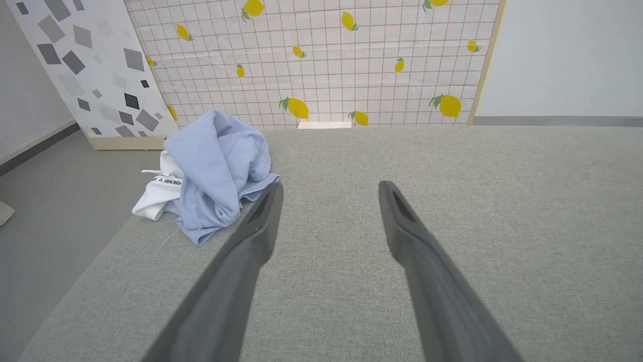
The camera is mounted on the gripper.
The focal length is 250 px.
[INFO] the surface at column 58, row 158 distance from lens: 125 centimetres
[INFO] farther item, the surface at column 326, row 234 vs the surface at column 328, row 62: the surface at column 328, row 62
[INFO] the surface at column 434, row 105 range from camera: 93 centimetres
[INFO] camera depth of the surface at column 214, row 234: 29 centimetres
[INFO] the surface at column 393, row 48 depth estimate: 83 centimetres
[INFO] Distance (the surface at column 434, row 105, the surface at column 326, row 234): 85 centimetres
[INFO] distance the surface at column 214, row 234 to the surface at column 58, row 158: 161 centimetres
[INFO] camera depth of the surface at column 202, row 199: 29 centimetres
